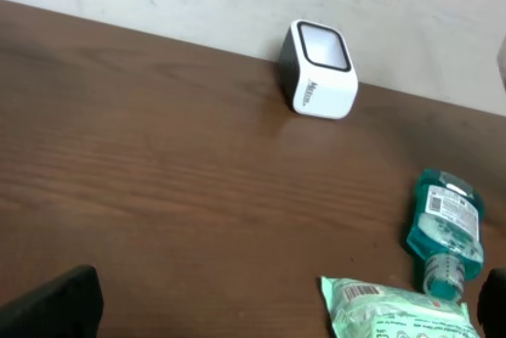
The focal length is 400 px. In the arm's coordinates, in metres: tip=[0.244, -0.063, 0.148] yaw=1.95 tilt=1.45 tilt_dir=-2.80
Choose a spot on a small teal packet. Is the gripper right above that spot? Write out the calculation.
Small teal packet: at (399, 327)
Going straight down, the gripper lands: below the image
Gap right in the image: about 0.127 m
Gap up in the image: about 0.094 m
Image right, in the arm's axes = (cos(yaw), sin(yaw)) = (cos(1.95), sin(1.95)) = (-0.370, 0.929)
Image up, in the arm's axes = (-sin(yaw), cos(yaw)) = (-0.929, -0.370)
Move = gap right * image right + gap up * image up = 0.127 * (-0.370, 0.929) + 0.094 * (-0.929, -0.370) = (-0.134, 0.083) m
Target = tip + move = (0.244, -0.063) + (-0.134, 0.083) = (0.110, 0.020) m
Length of the move = sqrt((-0.134)^2 + 0.083^2) = 0.158 m
Lined up (within 0.02 m)? 0.158 >= 0.02, so no
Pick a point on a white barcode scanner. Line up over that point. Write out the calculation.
White barcode scanner: at (318, 80)
Going straight down, the gripper lands: below the image
Gap right in the image: about 0.075 m
Gap up in the image: about 0.396 m
Image right, in the arm's axes = (cos(yaw), sin(yaw)) = (cos(1.95), sin(1.95)) = (-0.370, 0.929)
Image up, in the arm's axes = (-sin(yaw), cos(yaw)) = (-0.929, -0.370)
Move = gap right * image right + gap up * image up = 0.075 * (-0.370, 0.929) + 0.396 * (-0.929, -0.370) = (-0.396, -0.077) m
Target = tip + move = (0.244, -0.063) + (-0.396, -0.077) = (-0.152, -0.140) m
Length of the move = sqrt((-0.396)^2 + (-0.077)^2) = 0.403 m
Lined up already (within 0.02 m)? 0.403 >= 0.02, so no
